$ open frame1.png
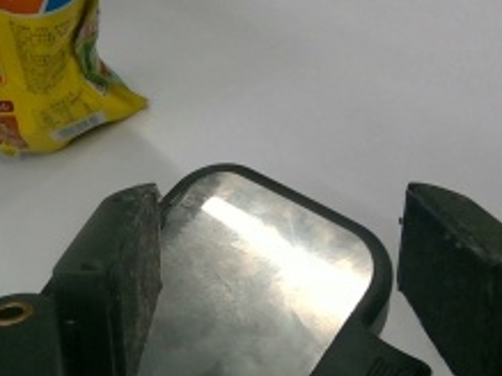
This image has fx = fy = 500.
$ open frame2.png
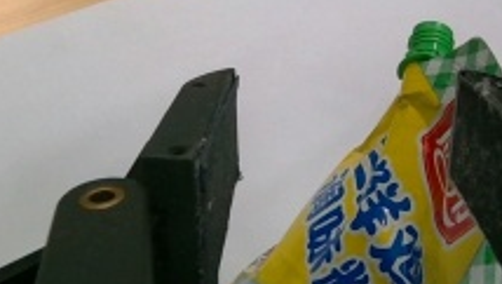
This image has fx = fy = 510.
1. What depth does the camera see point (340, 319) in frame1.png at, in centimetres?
12.0
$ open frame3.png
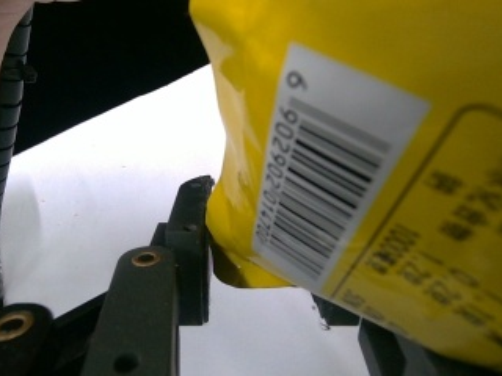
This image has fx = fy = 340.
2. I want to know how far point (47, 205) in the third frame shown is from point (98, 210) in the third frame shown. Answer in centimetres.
5.5
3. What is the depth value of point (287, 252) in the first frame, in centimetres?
13.4
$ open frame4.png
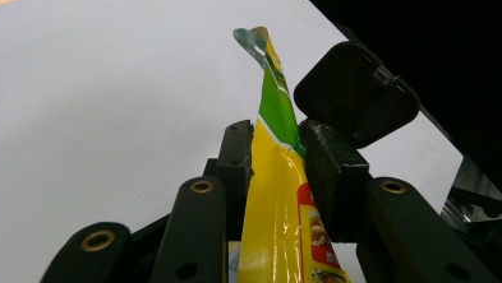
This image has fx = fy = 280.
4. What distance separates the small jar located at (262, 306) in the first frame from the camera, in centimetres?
12.7
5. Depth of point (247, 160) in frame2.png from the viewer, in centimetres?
33.9
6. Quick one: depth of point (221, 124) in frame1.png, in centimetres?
30.0
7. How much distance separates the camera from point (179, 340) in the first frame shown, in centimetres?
12.7
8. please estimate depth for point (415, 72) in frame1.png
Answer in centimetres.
29.7
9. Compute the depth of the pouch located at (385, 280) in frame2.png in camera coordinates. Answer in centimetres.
16.5
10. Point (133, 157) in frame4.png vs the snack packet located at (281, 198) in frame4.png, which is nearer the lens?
snack packet located at (281, 198) in frame4.png
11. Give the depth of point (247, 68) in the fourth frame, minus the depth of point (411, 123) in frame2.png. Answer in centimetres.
17.2
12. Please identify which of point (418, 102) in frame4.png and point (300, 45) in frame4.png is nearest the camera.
point (418, 102) in frame4.png
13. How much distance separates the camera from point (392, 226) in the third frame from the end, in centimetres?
16.5
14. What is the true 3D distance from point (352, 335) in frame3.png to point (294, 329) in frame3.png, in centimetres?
3.2
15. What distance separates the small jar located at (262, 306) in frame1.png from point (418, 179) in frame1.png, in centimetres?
14.9
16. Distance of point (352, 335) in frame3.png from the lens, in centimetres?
19.2
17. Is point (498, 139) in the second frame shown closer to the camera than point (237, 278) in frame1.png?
yes
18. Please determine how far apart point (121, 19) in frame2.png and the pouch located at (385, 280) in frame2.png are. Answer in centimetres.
28.5
